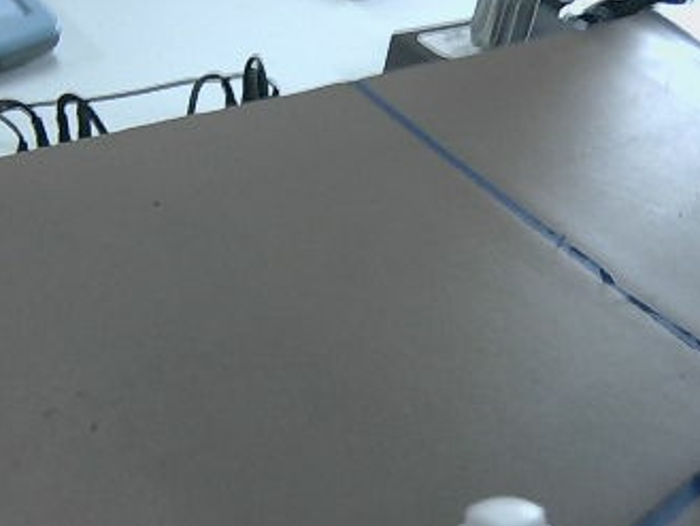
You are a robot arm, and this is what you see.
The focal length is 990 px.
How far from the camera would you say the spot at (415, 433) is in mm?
483 mm
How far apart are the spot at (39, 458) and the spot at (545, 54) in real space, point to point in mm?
593 mm
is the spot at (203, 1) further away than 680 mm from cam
yep
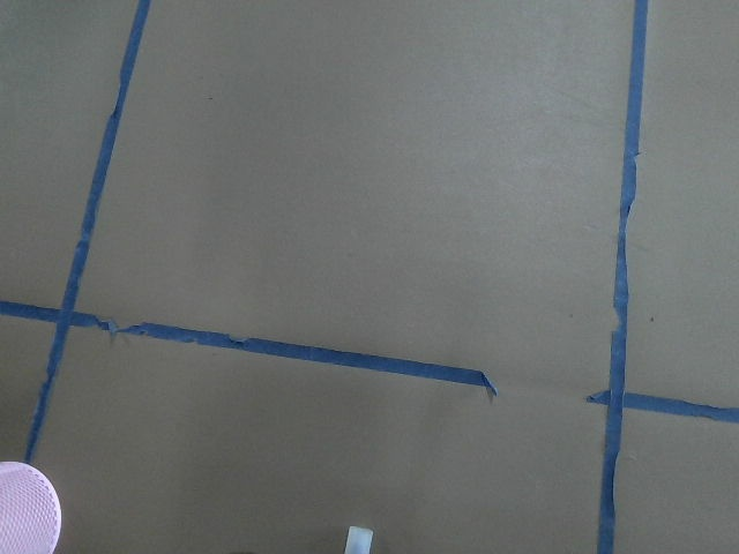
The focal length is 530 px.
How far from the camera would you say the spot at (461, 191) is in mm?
394 mm
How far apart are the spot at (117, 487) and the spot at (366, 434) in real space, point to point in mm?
175 mm
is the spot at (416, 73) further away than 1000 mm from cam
nope
